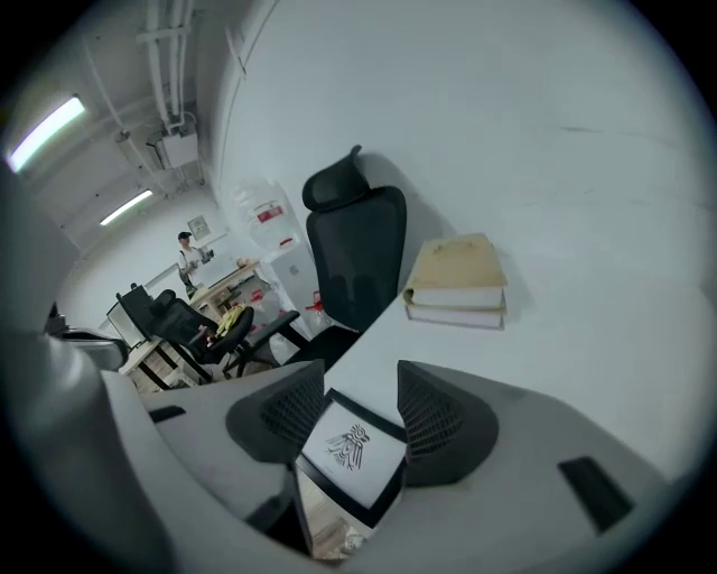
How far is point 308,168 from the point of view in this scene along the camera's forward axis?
72.2cm

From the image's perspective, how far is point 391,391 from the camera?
22.2 centimetres

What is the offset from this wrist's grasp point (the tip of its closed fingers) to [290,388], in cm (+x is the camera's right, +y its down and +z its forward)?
(-2.4, -0.7, -4.1)

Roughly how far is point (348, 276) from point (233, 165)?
196.6 cm

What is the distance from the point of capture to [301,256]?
3.768 ft

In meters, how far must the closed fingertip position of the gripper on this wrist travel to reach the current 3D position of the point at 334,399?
0.165

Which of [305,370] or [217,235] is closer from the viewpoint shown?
[305,370]

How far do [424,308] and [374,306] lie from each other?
0.338 metres

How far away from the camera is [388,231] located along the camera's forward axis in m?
0.485

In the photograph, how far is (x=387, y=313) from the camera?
37.2 centimetres

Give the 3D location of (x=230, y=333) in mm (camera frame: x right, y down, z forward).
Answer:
(-1099, 421, 1215)

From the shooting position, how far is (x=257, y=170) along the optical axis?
1087 mm

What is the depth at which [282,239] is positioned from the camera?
3.555 feet

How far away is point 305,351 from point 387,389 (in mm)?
712

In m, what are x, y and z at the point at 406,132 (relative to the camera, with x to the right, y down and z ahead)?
(0.131, -0.429, 0.380)

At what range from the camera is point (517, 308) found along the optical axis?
0.248 m

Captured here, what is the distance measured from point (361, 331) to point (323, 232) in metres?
0.466

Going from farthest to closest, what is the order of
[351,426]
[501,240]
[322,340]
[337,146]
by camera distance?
1. [322,340]
2. [337,146]
3. [501,240]
4. [351,426]

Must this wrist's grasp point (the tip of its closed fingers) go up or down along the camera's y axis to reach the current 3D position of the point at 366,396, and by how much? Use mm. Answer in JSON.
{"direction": "down", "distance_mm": 115}

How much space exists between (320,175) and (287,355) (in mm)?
1015

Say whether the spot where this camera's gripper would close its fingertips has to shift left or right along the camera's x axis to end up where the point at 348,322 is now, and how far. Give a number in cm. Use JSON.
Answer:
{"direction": "left", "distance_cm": 4.3}

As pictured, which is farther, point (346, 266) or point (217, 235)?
point (217, 235)

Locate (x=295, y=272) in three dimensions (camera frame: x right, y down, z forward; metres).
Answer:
(-0.442, -0.076, 1.125)

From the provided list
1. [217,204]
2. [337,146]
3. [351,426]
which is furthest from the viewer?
[217,204]

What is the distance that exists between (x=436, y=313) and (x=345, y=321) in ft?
1.864

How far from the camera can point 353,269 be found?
65.2 centimetres

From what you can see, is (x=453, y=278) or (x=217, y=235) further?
(x=217, y=235)
